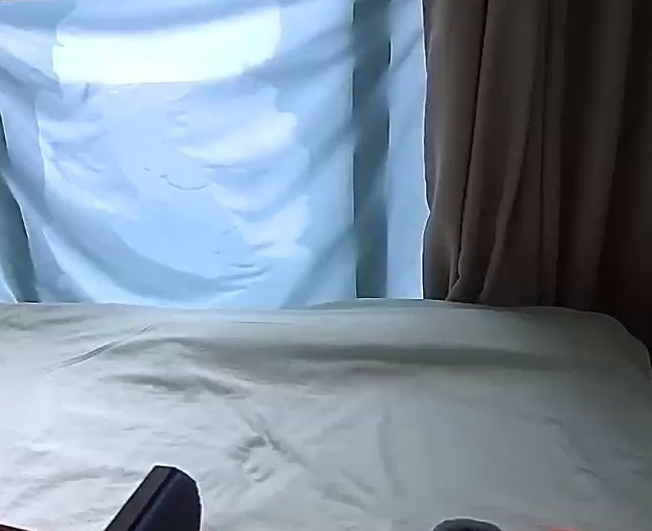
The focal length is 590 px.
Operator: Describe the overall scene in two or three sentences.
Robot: A wide surface covered in a pale, slightly wrinkled cloth fills the lower part of the view. Behind it hangs a light blue cloth with light coming through, with a dark brown curtain to the right. Parts of dark objects poke in at the bottom edge.
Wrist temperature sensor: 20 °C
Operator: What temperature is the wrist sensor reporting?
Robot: 20 °C
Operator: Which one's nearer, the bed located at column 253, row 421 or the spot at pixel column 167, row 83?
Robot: The bed located at column 253, row 421 is closest.
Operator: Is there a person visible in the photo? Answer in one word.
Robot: No
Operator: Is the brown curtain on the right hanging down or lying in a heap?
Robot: The brown curtain is hanging down in vertical folds.
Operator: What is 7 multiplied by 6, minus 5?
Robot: 37
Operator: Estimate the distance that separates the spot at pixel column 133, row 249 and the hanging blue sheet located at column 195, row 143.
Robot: Straight line: 11.9 inches.
